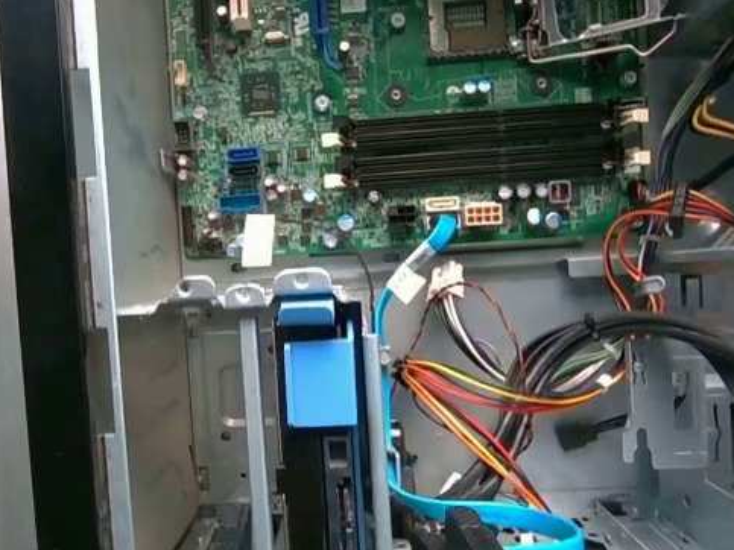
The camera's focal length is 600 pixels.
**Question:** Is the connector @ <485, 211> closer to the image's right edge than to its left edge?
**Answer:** yes

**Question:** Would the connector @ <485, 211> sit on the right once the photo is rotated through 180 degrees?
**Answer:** no

